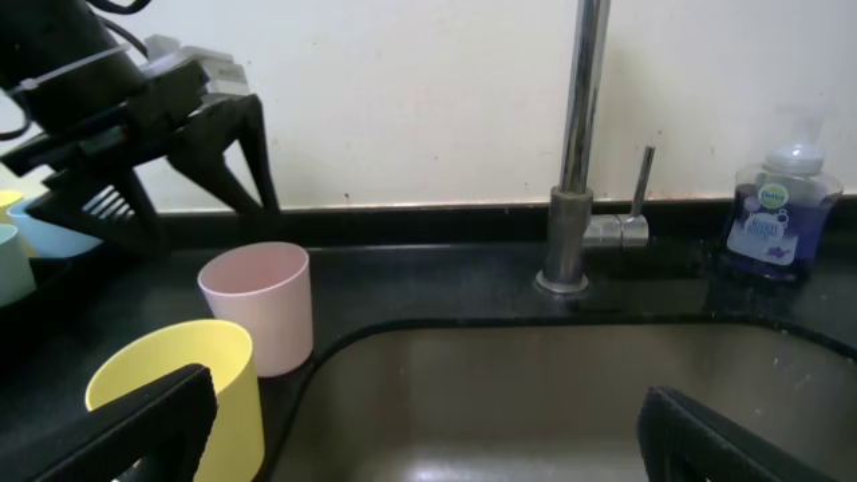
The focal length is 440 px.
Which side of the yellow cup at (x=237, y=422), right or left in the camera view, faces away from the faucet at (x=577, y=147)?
left
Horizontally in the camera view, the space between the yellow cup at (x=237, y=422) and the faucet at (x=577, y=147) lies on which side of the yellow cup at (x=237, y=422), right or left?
right
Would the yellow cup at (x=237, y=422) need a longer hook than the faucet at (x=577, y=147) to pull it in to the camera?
no
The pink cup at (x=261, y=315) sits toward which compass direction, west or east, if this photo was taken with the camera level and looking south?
east
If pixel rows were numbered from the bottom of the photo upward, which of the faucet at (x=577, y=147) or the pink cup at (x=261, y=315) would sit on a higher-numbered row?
the faucet
